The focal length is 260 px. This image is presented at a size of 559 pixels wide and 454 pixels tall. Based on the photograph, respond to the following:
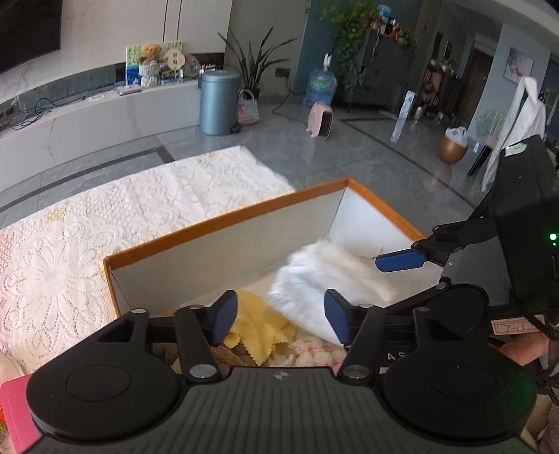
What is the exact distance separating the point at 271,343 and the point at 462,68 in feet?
18.53

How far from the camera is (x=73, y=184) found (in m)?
1.00

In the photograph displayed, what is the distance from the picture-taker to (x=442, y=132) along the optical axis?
2.93 metres

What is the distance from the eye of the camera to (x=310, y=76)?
2139mm

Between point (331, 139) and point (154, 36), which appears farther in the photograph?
point (331, 139)

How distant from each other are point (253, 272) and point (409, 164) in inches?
72.57

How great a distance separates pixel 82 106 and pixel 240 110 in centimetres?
103.7

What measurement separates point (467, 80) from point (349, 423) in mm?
5670

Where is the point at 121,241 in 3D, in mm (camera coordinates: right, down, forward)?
(-223, 12, 318)

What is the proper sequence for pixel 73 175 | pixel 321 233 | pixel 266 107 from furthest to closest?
pixel 266 107 > pixel 73 175 > pixel 321 233

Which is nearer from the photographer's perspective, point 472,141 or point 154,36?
point 154,36

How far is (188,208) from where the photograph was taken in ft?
1.28

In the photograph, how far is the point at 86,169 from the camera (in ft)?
3.61

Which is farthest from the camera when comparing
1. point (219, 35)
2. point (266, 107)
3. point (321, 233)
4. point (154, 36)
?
point (266, 107)

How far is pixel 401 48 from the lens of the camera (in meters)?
2.20

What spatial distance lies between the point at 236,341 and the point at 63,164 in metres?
1.61

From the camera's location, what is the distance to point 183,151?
1.34m

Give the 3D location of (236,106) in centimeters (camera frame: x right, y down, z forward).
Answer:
(-28.1, -80.2, 150.2)

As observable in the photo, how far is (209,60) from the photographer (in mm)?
1551

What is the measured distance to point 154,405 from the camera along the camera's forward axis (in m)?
0.04

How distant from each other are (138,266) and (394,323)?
0.20 metres

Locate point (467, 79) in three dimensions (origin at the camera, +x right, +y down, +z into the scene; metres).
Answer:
(3.557, -2.932, 3.332)

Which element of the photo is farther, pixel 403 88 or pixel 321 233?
pixel 403 88
